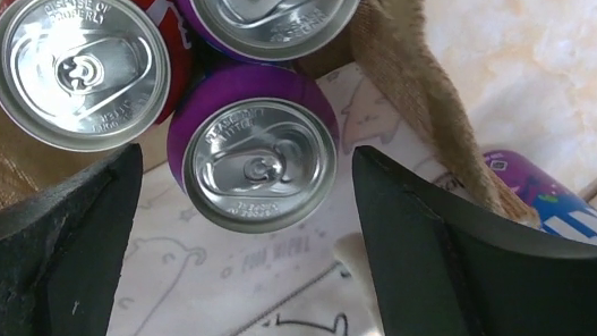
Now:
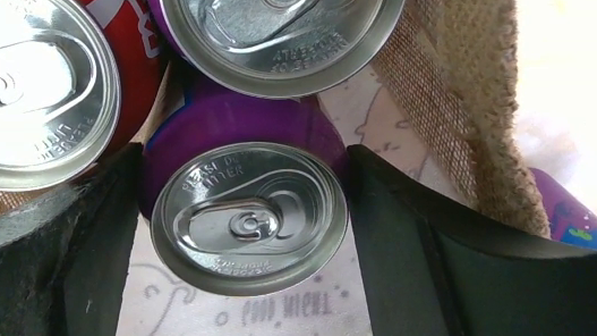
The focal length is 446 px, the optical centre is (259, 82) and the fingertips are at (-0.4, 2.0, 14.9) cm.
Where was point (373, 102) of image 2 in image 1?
[357, 88]
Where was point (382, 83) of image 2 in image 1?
[365, 73]
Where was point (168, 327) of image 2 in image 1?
[182, 284]
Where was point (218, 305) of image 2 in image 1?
[223, 263]
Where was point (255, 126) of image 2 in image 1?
[260, 86]
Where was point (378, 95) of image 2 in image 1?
[362, 83]
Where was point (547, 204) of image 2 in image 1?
[515, 173]
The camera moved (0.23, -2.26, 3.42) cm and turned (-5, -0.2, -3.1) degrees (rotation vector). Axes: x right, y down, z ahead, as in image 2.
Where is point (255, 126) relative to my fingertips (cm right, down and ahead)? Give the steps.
Same point in image 1: (260, 86)
Lens distortion: small
Corrected for the turn = (260, 86) rotated by (5, 0.2, 3.1) degrees = (262, 47)
Shift in y = 47 - 126 = -79 px
Pixels from centre = 47 - 82 = -35 px
Depth = (focal length × move down - pixels from centre × move ahead) / shift = (446 × (-2.26) - (-35) × 3.42) / (-79) = (-1007.96 - (-119.7)) / (-79) = -888.26 / (-79) = 11.2 cm
Right of the camera = (x - centre x) × depth / focal length = (255 - 259) × 11.2 / 446 = -0.1 cm
Down from the camera = (y - centre y) × depth / focal length = (126 - 82) × 11.2 / 446 = 1.1 cm
From the fingertips = (right, down, depth) - fingertips = (-0.1, 1.1, 11.2) - (-0.4, 2.0, 14.9) = (0.3, -0.9, -3.7) cm
Between the fingers? no
